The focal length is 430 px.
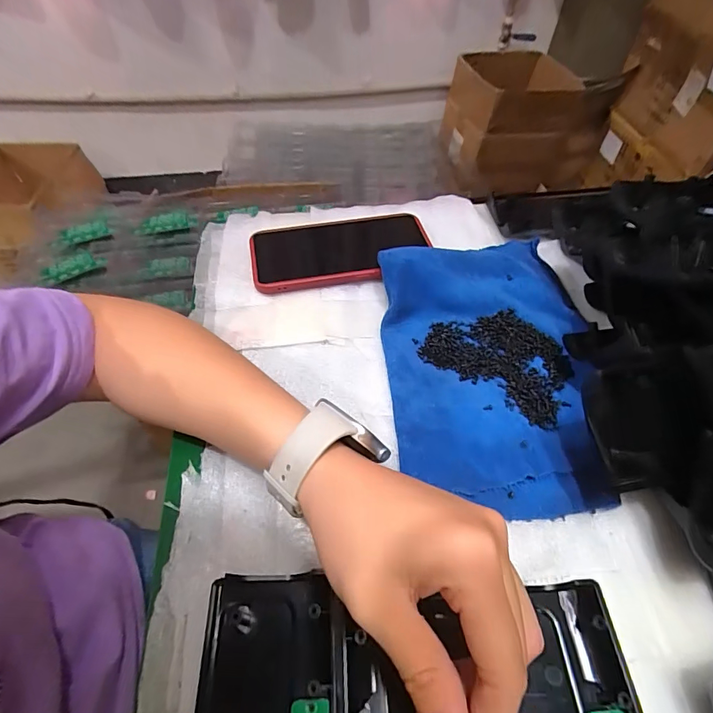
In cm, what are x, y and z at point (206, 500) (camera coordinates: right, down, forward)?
(-9.6, 9.2, 27.3)

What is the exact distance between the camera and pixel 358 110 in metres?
1.532

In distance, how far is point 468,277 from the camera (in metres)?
0.360

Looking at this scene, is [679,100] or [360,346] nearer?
[360,346]

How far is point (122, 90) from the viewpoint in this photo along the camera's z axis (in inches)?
51.74

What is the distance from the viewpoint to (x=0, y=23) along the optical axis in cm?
114.5

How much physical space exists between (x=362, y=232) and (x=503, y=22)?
1.237 m

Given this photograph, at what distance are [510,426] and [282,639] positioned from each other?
19.0 centimetres

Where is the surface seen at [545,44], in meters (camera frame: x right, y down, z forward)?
(0.581, -0.961, 1.310)

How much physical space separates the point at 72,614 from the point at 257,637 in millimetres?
183

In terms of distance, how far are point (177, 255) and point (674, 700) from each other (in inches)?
36.17

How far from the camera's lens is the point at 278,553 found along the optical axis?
0.247m

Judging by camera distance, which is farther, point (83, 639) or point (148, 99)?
point (148, 99)

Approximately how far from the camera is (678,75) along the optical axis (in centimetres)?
115.4

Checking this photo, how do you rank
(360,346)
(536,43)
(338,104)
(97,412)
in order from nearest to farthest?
1. (360,346)
2. (97,412)
3. (536,43)
4. (338,104)

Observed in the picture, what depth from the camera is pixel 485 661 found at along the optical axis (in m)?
0.148

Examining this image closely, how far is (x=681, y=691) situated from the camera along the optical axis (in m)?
0.212

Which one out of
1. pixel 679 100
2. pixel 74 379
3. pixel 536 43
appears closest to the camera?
pixel 74 379

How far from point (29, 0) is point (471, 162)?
1300mm

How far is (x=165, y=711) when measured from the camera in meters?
0.212

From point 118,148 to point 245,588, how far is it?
65.93 inches

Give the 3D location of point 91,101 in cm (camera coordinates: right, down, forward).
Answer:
(-82.4, -79.4, 132.5)

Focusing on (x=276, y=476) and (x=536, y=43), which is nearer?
(x=276, y=476)
